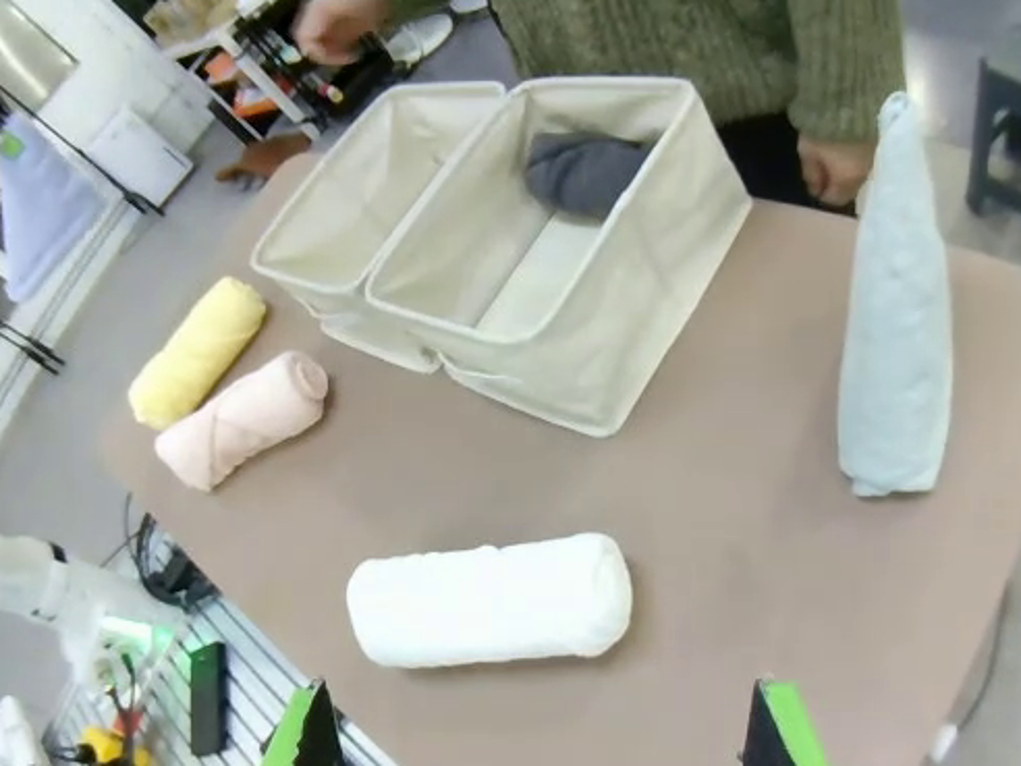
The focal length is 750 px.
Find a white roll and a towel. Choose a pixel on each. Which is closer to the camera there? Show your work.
White roll: pixel (540, 598), depth ~ 50.9 cm
Towel: pixel (264, 407), depth ~ 77.3 cm
Comparison: 50.9 < 77.3
Answer: white roll
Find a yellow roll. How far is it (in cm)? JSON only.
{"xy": [223, 322], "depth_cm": 90.0}
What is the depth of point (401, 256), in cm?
65.6
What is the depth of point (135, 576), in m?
1.108
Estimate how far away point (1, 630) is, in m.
2.744
